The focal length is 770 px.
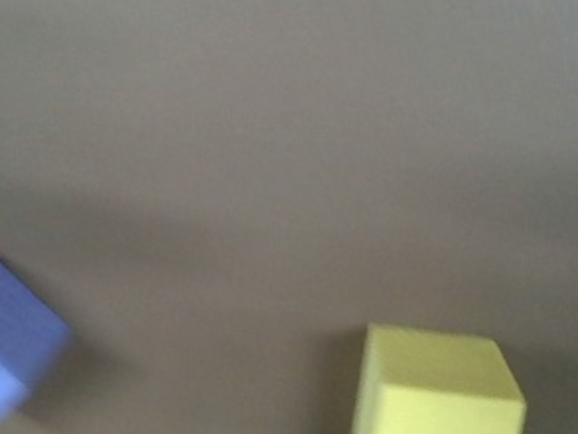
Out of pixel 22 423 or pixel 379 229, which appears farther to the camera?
pixel 22 423

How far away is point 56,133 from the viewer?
34.3 centimetres

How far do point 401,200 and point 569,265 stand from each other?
0.275ft

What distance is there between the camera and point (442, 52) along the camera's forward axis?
32.7 cm

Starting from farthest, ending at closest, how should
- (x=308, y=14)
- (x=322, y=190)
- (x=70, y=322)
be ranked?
(x=70, y=322) → (x=322, y=190) → (x=308, y=14)

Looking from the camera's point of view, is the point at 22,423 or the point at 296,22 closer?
the point at 296,22

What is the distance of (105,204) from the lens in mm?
352

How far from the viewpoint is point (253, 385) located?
37.8 centimetres

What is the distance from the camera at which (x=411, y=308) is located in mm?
363

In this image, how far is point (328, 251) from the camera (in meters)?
0.356

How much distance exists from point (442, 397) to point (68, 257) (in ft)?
0.597

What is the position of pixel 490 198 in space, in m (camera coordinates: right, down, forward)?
(0.090, -0.009, 0.346)

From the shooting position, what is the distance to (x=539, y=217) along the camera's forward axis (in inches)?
13.68

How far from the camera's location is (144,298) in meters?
0.366

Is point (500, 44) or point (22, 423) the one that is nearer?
point (500, 44)

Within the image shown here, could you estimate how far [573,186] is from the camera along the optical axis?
1.124 feet

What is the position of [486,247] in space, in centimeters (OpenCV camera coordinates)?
(9.0, 1.4, 35.3)

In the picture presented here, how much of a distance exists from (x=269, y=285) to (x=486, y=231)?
0.337ft

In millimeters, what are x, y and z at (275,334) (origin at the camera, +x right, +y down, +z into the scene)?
(-7, 56, 369)

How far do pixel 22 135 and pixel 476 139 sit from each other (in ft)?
0.668

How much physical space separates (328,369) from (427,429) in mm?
70

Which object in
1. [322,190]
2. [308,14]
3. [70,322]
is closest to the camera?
[308,14]

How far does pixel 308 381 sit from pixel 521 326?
4.13 inches
